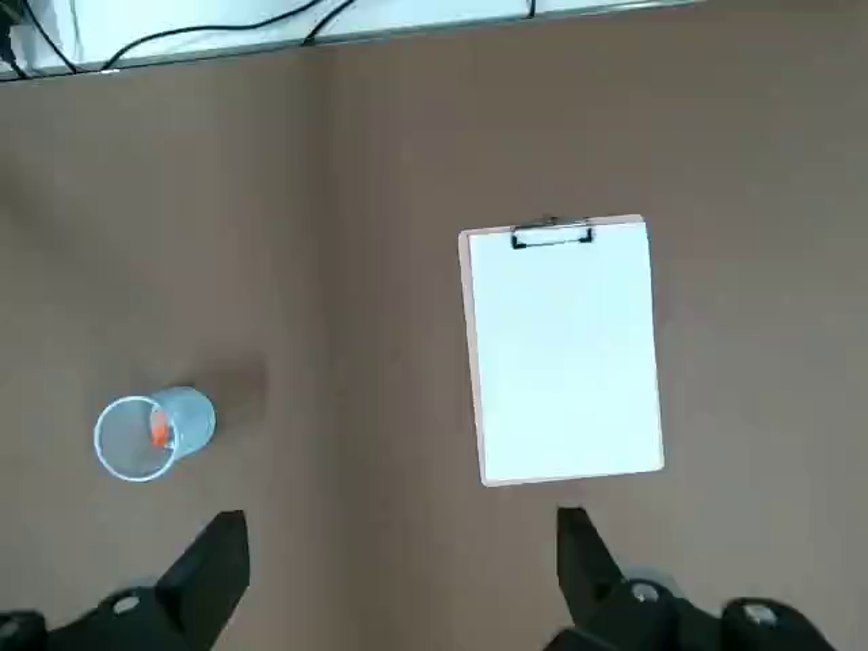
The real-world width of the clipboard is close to 225 mm.
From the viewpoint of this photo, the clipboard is 630 mm away.
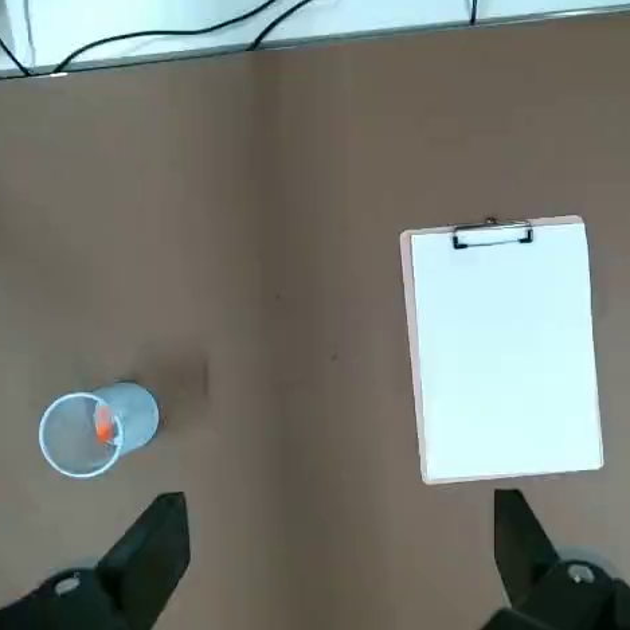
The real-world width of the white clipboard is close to 222 mm.
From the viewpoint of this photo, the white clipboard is 631 mm away.
